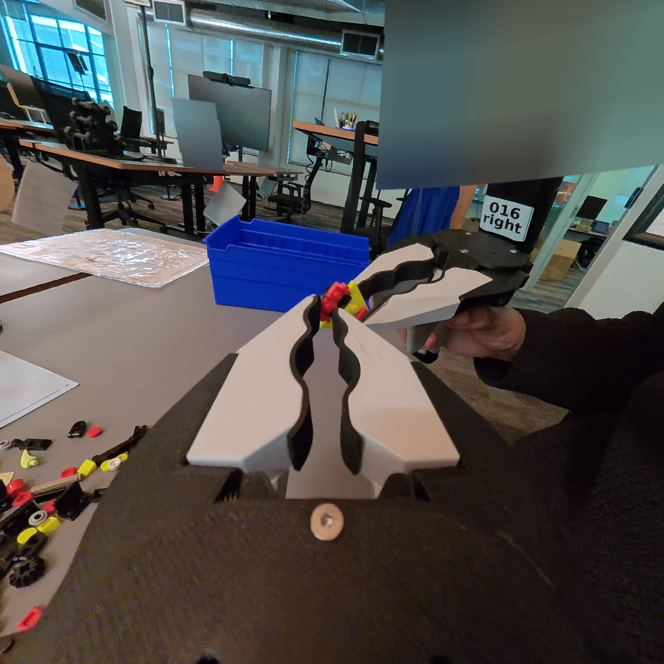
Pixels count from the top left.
please estimate depth for the surface at (298, 551)
Roughly is fine.
Answer:
0.05 m
camera to the surface at (427, 277) distance pls
Roughly is fine.
Answer:
0.22 m
is the surface at (621, 203) closer than 9.1 m to the camera
Answer:
yes
Does the camera see the surface at (188, 297) at a greater distance than the surface at (336, 415)?
Answer:
yes
